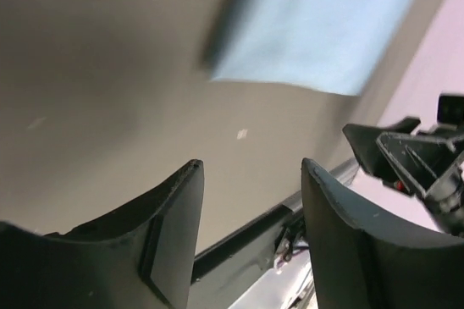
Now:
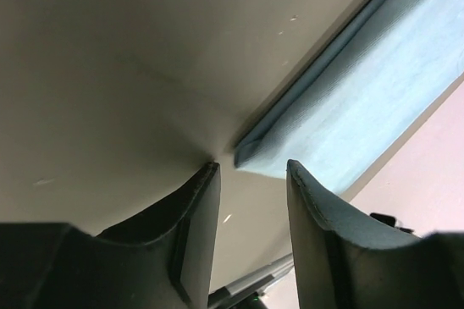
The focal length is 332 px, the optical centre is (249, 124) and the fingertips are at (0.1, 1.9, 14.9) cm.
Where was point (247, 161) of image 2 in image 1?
[220, 67]
